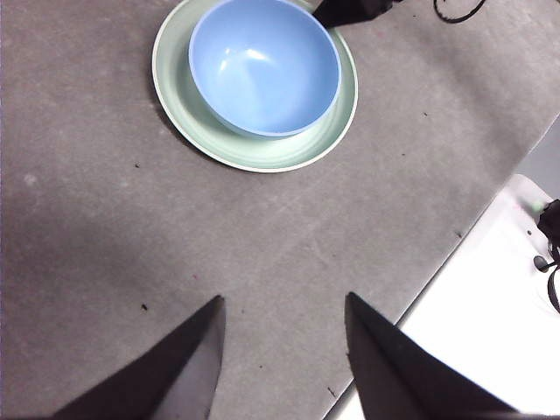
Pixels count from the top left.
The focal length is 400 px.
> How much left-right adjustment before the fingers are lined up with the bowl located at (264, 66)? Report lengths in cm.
2.5 cm left
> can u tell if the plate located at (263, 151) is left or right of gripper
left
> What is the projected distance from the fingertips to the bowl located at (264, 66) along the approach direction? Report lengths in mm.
354 mm
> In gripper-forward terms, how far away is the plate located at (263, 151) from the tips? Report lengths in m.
0.279 m
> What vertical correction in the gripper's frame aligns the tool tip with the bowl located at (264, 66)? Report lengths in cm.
6.7 cm up
